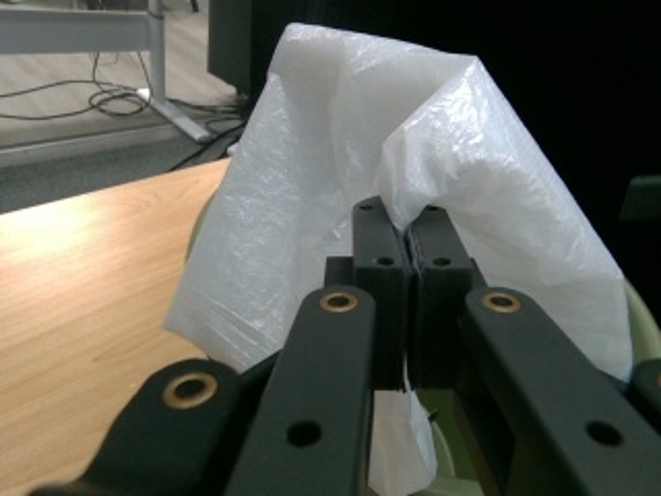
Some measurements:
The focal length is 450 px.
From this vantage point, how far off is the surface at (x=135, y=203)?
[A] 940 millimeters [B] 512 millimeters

[B] 512 millimeters

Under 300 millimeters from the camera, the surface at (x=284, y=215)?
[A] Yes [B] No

[A] Yes

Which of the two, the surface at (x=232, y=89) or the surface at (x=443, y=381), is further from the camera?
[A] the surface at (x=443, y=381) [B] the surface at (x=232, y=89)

[B] the surface at (x=232, y=89)

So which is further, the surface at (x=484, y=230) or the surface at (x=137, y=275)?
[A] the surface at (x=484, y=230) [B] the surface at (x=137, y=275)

[B] the surface at (x=137, y=275)

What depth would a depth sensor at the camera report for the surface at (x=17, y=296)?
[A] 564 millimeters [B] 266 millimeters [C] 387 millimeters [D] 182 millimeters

[C] 387 millimeters

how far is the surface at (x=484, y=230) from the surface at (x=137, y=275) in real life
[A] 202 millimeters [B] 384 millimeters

[B] 384 millimeters

